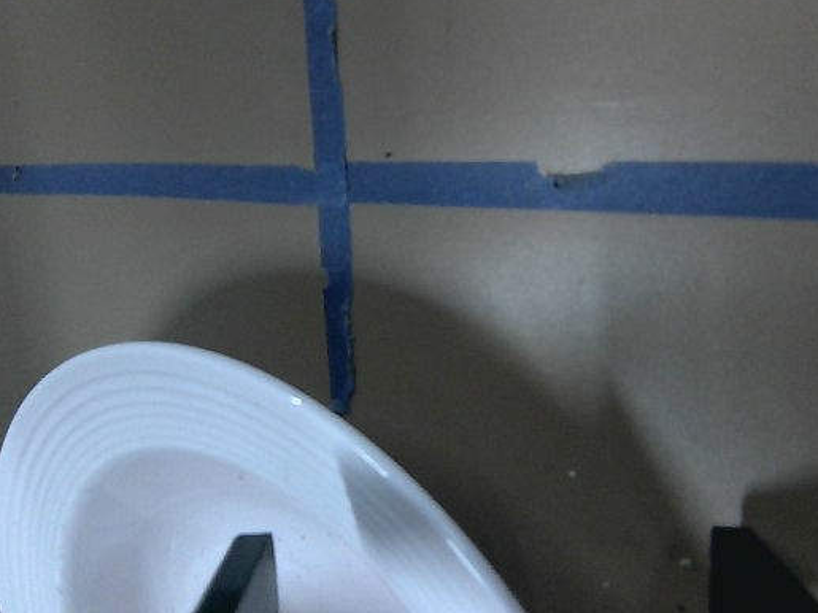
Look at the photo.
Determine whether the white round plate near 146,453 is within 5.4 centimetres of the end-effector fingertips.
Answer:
No.
